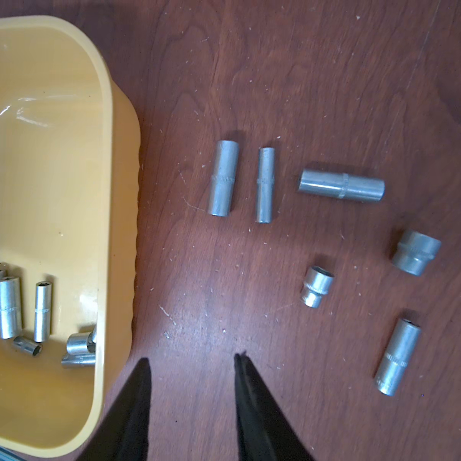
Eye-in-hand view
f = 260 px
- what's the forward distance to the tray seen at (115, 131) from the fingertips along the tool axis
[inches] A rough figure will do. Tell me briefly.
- About 3 inches.
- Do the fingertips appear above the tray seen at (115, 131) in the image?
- No.
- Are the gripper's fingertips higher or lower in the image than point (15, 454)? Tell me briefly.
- The gripper's fingertips are higher in the image.
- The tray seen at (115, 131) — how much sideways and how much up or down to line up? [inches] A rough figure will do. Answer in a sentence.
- That's 2 inches to the left and 3 inches up.
